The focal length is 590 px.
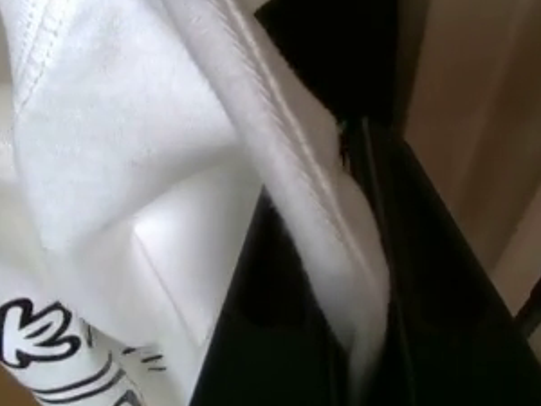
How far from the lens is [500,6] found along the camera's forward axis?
602 millimetres

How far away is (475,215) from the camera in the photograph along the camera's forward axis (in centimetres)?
87.9

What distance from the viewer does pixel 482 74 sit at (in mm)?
690

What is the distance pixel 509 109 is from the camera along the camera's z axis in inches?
27.71

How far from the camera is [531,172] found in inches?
29.34

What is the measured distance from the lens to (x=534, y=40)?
61.3 centimetres

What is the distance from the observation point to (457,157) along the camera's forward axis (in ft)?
2.701

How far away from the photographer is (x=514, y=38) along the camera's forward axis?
62.5cm
